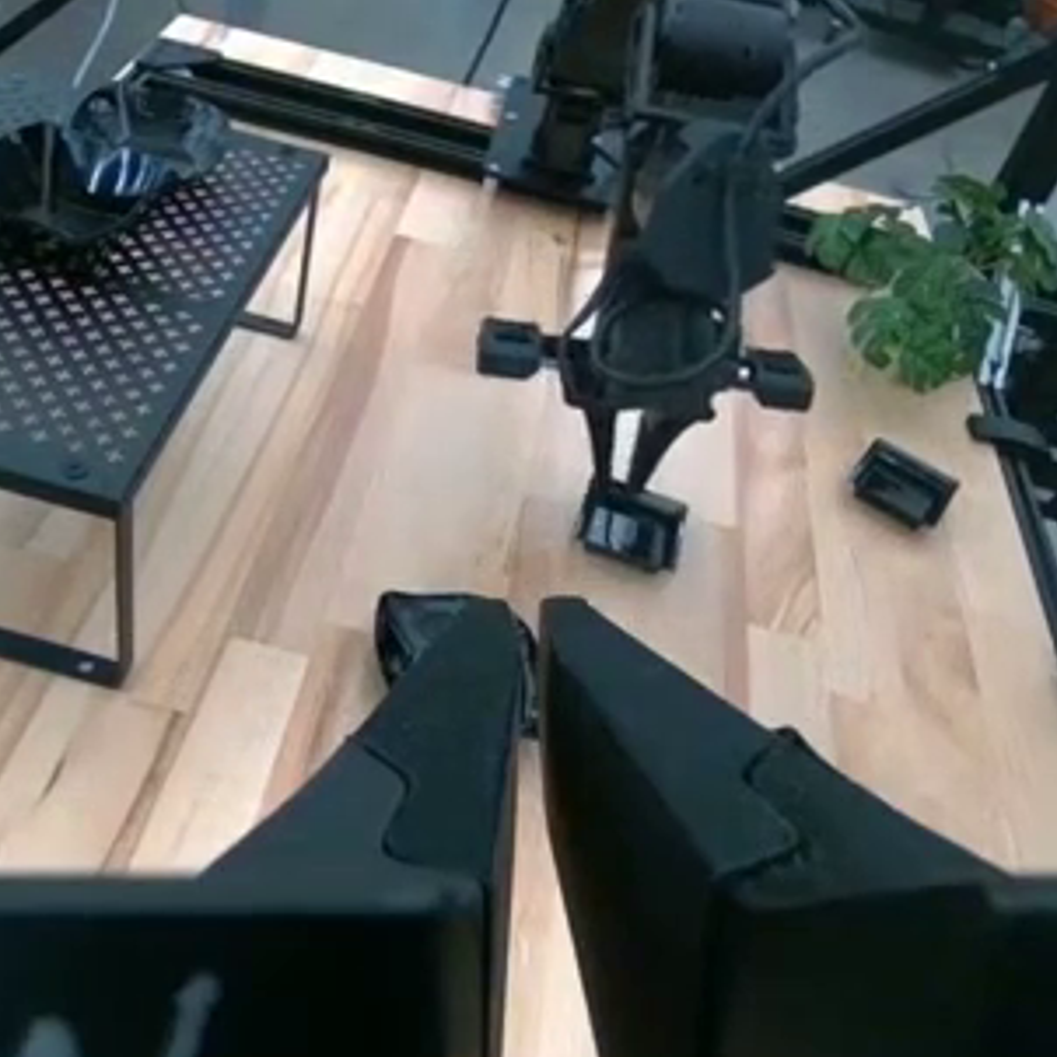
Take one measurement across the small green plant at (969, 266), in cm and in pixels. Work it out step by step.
Actual size ≈ 16.5 cm
Opposite edges: (848, 318), (1051, 232)
Apparent size = √((1051 − 848)² + (318 − 232)²) = 220 px
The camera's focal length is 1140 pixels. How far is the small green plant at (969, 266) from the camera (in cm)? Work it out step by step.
Depth = focal length × actual size ÷ apparent size = 1140 × 16.5 ÷ 220 = 85.5 cm
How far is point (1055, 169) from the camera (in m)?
0.867
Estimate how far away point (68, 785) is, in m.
0.497
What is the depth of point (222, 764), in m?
0.518
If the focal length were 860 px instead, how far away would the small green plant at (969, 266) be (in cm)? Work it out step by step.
Depth = focal length × actual size ÷ apparent size = 860 × 16.5 ÷ 220 = 64.5 cm
